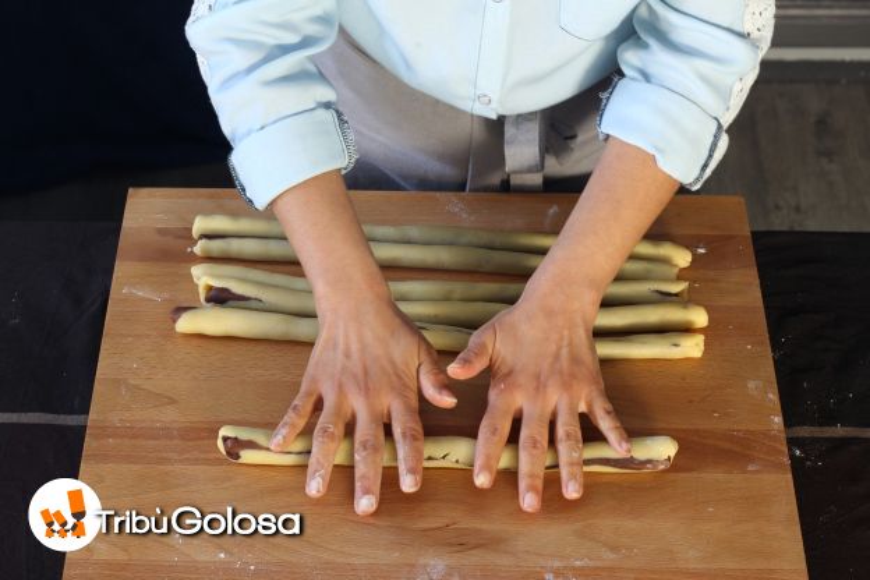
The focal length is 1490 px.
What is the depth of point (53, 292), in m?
1.394
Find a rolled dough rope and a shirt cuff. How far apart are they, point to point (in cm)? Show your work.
Rolled dough rope: pixel (432, 332), depth: about 120.2 cm
Shirt cuff: pixel (292, 154), depth: about 112.2 cm
Offset in the image plane: about 17.3 cm
Depth offset = 120.2 - 112.2 = 8.0 cm
Total distance = sqrt(offset in the image plane^2 + depth offset^2) = sqrt(17.3^2 + 8.0^2) = 19.1 cm
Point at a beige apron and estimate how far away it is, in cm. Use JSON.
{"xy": [456, 135], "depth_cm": 131.0}
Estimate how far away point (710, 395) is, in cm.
118.0
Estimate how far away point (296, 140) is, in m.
1.121
